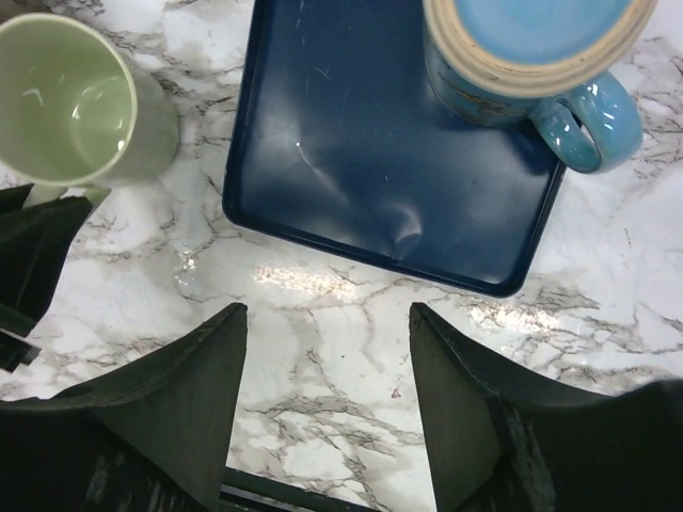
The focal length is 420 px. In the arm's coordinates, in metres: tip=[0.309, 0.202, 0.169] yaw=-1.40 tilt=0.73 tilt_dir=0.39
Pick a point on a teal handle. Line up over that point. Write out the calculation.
Teal handle: pixel (601, 104)
Going straight down, the gripper lands at: (377, 251)
Gap right in the image ≈ 0.104 m
Gap up in the image ≈ 0.077 m
Image right, in the arm's axes = (cos(yaw), sin(yaw)) = (cos(-1.40), sin(-1.40)) = (0.170, -0.985)
Image up, in the arm's axes = (-sin(yaw), cos(yaw)) = (0.985, 0.170)
Move = gap right × image right + gap up × image up = 0.104 × (0.170, -0.985) + 0.077 × (0.985, 0.170) = (0.094, -0.089) m
Goal = tip + move = (0.309, 0.202) + (0.094, -0.089) = (0.403, 0.113) m
Length of the move = √(0.094² + (-0.089)²) = 0.129 m
Lined up before the move (within 0.02 m)? 0.129 ≥ 0.02, so no
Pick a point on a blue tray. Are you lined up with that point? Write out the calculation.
Blue tray: pixel (352, 165)
Going straight down, the gripper lands at: (377, 251)
Gap right in the image ≈ -0.017 m
Gap up in the image ≈ 0.059 m
Image right, in the arm's axes = (cos(yaw), sin(yaw)) = (cos(-1.40), sin(-1.40)) = (0.170, -0.985)
Image up, in the arm's axes = (-sin(yaw), cos(yaw)) = (0.985, 0.170)
Move = gap right × image right + gap up × image up = -0.017 × (0.170, -0.985) + 0.059 × (0.985, 0.170) = (0.055, 0.027) m
Goal = tip + move = (0.309, 0.202) + (0.055, 0.027) = (0.364, 0.229) m
Length of the move = √(0.055² + 0.027²) = 0.061 m
Lined up (within 0.02 m)? 0.061 ≥ 0.02, so no
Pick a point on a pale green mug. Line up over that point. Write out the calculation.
Pale green mug: pixel (89, 122)
Going straight down, the gripper lands at: (377, 251)
Gap right in the image ≈ -0.194 m
Gap up in the image ≈ 0.092 m
Image right, in the arm's axes = (cos(yaw), sin(yaw)) = (cos(-1.40), sin(-1.40)) = (0.170, -0.985)
Image up, in the arm's axes = (-sin(yaw), cos(yaw)) = (0.985, 0.170)
Move = gap right × image right + gap up × image up = -0.194 × (0.170, -0.985) + 0.092 × (0.985, 0.170) = (0.058, 0.207) m
Goal = tip + move = (0.309, 0.202) + (0.058, 0.207) = (0.367, 0.409) m
Length of the move = √(0.058² + 0.207²) = 0.215 m
Lined up before the move (within 0.02 m)? 0.215 ≥ 0.02, so no
